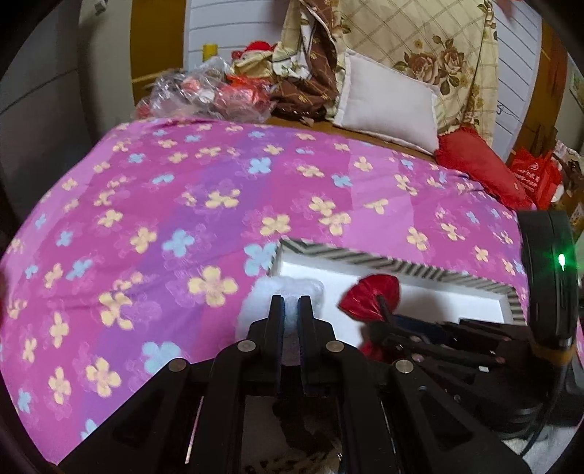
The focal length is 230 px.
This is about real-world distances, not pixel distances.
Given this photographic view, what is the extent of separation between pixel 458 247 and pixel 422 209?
8.7cm

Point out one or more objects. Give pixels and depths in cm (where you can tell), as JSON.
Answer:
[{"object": "red cushion", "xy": [478, 164]}, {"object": "white fluffy scrunchie", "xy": [263, 295]}, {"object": "crumpled plastic bag", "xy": [204, 95], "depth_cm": 57.7}, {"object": "white pillow", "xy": [387, 106], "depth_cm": 61.0}]

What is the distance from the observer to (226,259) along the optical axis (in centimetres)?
22.3

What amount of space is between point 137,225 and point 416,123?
839 mm

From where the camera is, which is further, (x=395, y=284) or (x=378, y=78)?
(x=378, y=78)

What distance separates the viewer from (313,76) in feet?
1.96

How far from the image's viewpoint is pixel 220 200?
288mm

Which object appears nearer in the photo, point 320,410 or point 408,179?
point 320,410

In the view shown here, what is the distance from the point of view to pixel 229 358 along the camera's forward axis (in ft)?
0.23

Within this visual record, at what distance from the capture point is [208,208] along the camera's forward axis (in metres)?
0.28

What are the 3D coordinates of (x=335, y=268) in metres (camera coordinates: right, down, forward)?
(0.043, 0.023, 0.219)

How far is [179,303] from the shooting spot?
0.18 m

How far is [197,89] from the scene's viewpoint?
56.5cm

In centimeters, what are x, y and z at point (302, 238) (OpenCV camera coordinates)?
(1.2, -0.8, 25.3)

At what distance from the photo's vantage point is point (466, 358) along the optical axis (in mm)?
83

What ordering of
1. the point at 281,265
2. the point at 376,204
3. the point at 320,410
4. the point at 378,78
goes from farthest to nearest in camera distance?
the point at 378,78, the point at 376,204, the point at 281,265, the point at 320,410

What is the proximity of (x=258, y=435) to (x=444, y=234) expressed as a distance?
35.8cm

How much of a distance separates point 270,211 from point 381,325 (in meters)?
0.19
